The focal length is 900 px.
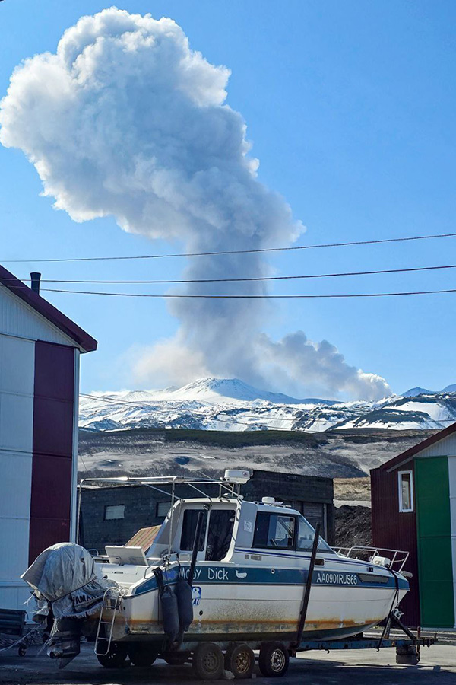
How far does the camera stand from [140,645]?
16328 mm

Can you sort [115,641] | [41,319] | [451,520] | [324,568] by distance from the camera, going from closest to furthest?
[115,641]
[324,568]
[41,319]
[451,520]

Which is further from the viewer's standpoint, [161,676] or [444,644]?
[444,644]

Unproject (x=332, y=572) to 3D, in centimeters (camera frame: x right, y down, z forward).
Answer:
(199, 438, 1714)

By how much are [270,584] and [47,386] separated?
35.0 feet

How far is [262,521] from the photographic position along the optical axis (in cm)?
1672

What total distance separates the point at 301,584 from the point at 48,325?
37.7 ft

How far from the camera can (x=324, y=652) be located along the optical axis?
68.7 feet

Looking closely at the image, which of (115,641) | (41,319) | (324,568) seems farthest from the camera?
(41,319)

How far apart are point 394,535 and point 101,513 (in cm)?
1355

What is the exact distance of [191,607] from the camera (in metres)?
14.7

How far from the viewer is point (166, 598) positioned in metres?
14.5

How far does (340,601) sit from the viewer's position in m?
17.2

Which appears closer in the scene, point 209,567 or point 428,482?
point 209,567

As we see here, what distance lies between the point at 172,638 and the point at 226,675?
1.58 m

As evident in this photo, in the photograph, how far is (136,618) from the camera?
564 inches

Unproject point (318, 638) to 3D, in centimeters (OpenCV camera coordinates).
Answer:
(168, 553, 1681)

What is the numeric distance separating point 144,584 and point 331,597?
13.9 feet

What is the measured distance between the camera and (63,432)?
80.9 ft

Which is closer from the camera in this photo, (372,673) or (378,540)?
(372,673)

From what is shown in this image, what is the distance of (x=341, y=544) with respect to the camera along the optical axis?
50625 mm

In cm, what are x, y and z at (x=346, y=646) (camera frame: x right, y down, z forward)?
(227, 581, 1722)

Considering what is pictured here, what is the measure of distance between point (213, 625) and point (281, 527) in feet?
8.19
